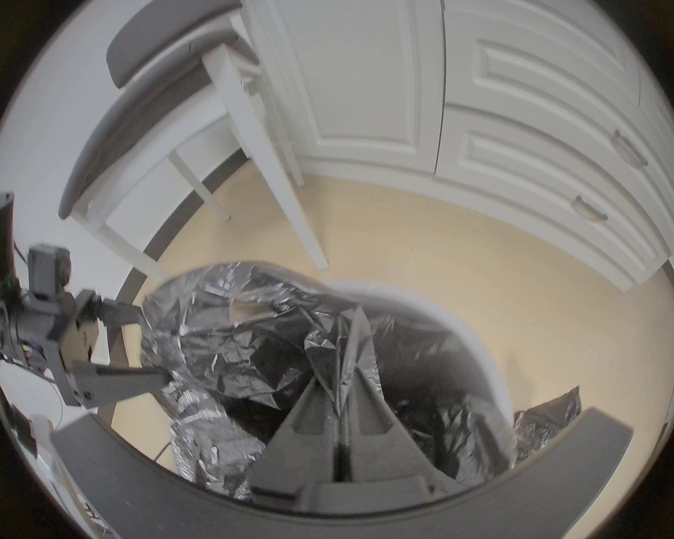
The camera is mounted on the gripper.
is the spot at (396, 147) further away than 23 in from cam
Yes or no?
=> No
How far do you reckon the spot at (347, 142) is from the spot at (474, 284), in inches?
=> About 19.2 in
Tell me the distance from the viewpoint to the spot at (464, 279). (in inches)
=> About 13.5 in
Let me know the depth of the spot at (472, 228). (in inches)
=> About 15.6 in
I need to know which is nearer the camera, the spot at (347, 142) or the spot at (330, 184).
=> The spot at (347, 142)
